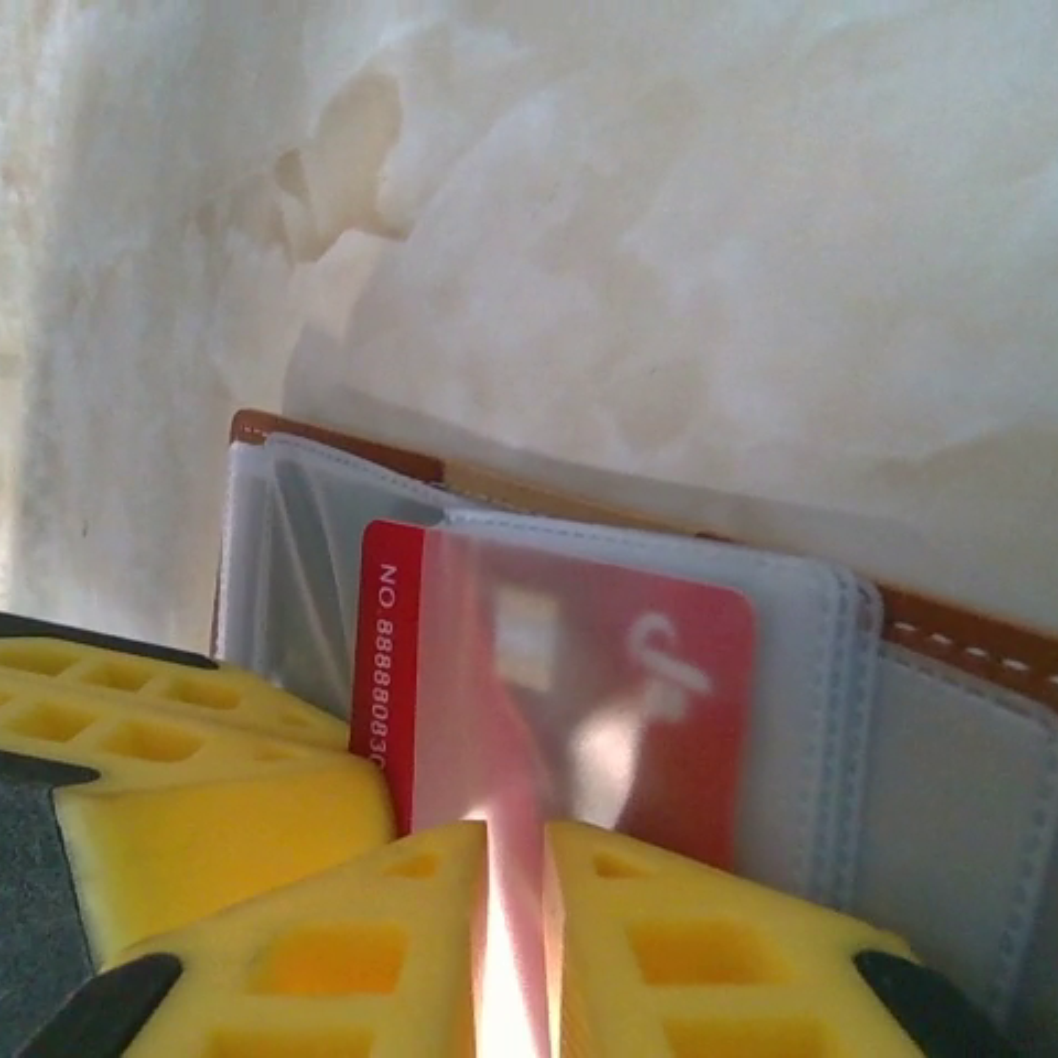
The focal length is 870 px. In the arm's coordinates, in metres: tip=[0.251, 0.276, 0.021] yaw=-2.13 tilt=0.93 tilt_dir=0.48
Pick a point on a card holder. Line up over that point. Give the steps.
Card holder: pixel (970, 759)
Where the gripper would land: (555, 856)
Error right in the picture ~ 0.041 m
Error up in the picture ~ 0.017 m
Picture right, in the arm's axes = (cos(yaw), sin(yaw)) = (cos(-2.13), sin(-2.13)) = (-0.531, -0.848)
Picture up, in the arm's axes = (-sin(yaw), cos(yaw)) = (0.848, -0.531)
Move = error right * picture right + error up * picture up = 0.041 * (-0.531, -0.848) + 0.017 * (0.848, -0.531) = (-0.007, -0.044) m
Goal = tip + move = (0.251, 0.276) + (-0.007, -0.044) = (0.244, 0.232) m
Length of the move = sqrt((-0.007)**2 + (-0.044)**2) = 0.045 m
Lined up to begin with (within 0.02 m)? 0.045 >= 0.02, so no
